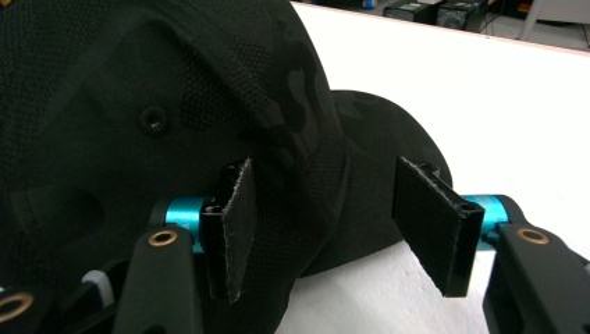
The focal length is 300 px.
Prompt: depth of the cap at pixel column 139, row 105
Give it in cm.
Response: 10.6 centimetres

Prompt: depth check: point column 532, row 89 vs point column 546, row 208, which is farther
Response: point column 532, row 89

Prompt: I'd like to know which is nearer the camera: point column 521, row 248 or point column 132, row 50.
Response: point column 521, row 248

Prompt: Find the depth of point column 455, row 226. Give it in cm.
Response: 7.1 centimetres

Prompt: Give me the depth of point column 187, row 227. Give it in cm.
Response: 7.1 centimetres

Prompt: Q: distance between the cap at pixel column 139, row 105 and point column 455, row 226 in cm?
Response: 10.5 centimetres

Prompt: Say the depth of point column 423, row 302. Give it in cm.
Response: 14.0 centimetres

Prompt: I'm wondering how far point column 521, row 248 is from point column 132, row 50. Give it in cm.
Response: 12.3 centimetres

